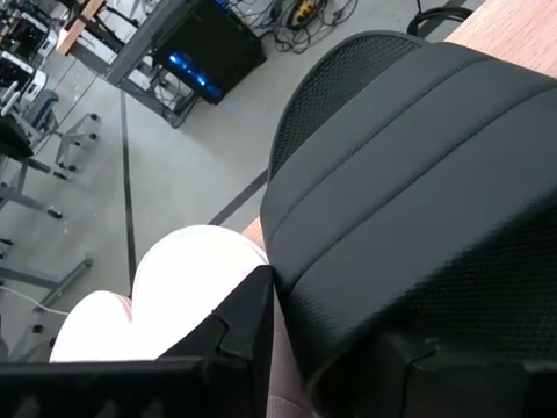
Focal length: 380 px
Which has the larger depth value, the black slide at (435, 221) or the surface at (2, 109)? surface at (2, 109)
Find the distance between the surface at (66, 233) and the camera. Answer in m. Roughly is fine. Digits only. 3.1
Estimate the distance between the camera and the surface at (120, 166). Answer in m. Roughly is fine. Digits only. 2.9
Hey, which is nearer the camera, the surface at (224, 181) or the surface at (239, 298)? surface at (239, 298)
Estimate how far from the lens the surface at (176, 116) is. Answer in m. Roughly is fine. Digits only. 2.6
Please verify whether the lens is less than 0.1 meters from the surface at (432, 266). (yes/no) Yes.
